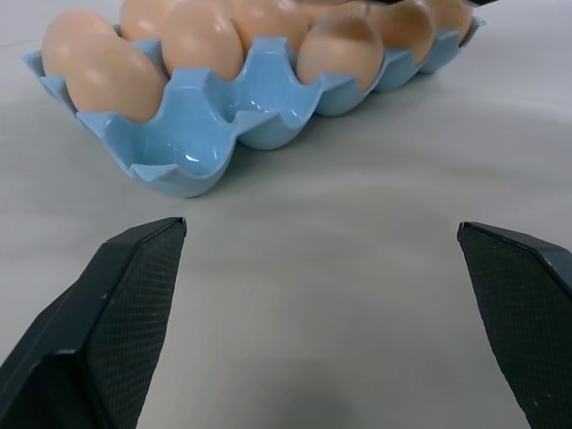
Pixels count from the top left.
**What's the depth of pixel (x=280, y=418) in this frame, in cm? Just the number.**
10.9

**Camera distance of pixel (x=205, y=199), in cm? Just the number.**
19.5

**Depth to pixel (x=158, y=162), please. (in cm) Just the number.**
18.1

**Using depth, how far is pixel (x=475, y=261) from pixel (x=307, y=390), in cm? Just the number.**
5.9

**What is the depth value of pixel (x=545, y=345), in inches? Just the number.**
2.7

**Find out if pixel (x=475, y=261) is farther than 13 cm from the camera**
No

